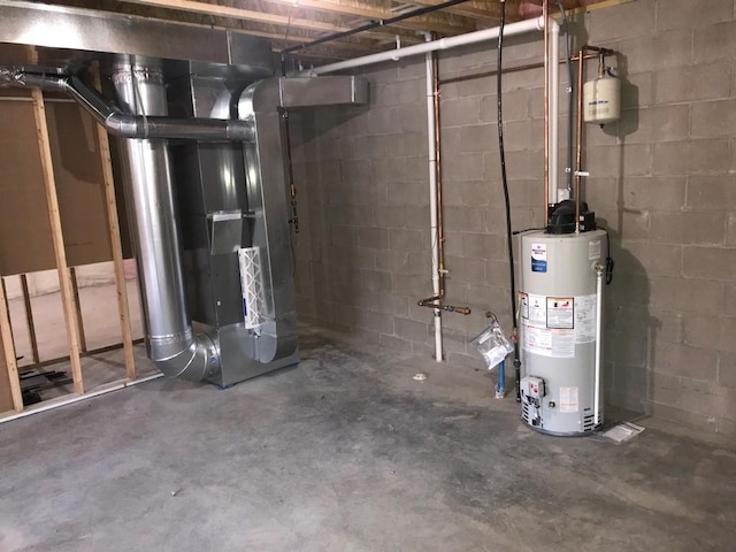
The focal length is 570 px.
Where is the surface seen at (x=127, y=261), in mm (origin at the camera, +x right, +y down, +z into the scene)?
(-3208, -191, 7648)

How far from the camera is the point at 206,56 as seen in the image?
3.18 meters

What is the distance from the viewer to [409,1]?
9.50 ft

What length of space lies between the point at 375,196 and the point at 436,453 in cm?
218

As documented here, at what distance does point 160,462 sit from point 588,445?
83.7 inches

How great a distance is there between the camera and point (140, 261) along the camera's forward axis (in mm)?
3463

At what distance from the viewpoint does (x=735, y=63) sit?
2.56 m

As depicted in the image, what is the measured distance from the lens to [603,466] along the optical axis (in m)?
2.62

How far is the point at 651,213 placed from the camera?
2.90m

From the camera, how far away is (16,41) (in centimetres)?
262

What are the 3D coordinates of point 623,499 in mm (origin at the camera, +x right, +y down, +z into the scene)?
(1051, 919, 2359)

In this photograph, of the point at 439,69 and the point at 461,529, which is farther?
the point at 439,69

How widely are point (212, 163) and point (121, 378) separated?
1.70m

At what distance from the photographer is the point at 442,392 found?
356cm

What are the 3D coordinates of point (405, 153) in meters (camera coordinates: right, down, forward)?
(0.27, -0.87, 4.09)

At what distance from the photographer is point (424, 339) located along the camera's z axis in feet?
13.9

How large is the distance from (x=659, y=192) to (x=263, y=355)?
8.48 ft

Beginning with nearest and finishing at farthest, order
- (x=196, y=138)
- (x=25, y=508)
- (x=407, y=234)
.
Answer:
(x=25, y=508)
(x=196, y=138)
(x=407, y=234)

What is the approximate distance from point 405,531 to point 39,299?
6394 millimetres

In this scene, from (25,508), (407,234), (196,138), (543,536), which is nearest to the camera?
(543,536)

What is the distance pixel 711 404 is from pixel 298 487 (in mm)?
2060

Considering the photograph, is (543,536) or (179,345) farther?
(179,345)

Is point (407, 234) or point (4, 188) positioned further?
point (407, 234)
